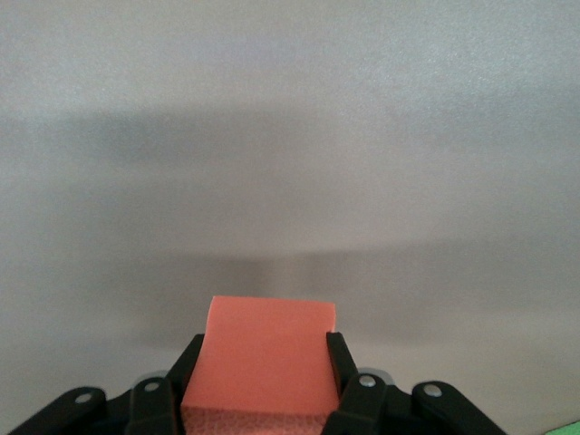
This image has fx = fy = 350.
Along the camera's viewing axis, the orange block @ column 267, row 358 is 139 mm out.
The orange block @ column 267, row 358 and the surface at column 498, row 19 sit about 208 mm from each other.
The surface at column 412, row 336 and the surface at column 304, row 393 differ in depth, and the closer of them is the surface at column 304, row 393.
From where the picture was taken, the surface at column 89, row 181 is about 225 mm away.
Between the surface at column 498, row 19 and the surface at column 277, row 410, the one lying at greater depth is the surface at column 498, row 19.
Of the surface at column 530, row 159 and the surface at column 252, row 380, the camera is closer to the surface at column 252, row 380.
